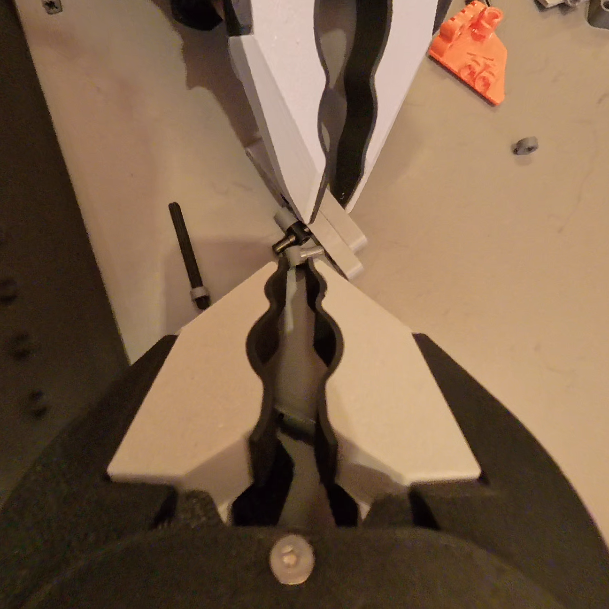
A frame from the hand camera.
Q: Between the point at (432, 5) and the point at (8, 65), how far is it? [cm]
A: That's roughly 17.3 cm.
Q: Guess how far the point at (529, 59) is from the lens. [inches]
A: It's 6.6 in away.
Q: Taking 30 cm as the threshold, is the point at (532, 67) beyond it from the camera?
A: Nope.
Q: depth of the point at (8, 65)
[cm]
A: 15.8 cm or so.
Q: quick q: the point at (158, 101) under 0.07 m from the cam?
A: Nope.
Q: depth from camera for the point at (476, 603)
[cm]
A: Its depth is about 4.7 cm.
